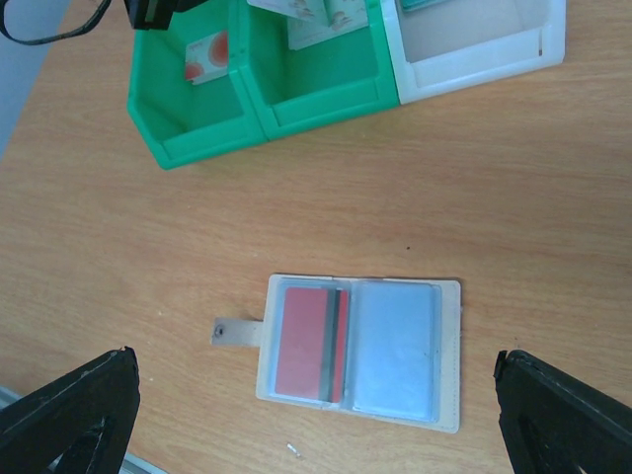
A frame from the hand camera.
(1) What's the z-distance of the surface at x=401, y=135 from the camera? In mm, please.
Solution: about 342 mm
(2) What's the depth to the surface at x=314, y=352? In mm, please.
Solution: about 307 mm
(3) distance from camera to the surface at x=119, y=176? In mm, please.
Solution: about 454 mm
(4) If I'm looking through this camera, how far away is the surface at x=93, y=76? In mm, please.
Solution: about 529 mm
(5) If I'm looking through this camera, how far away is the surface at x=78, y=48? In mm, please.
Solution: about 561 mm
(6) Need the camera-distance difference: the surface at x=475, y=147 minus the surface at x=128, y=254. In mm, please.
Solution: about -101 mm
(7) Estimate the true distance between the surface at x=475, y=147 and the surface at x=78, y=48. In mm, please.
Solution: about 572 mm
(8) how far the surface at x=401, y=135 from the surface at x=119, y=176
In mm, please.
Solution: about 326 mm
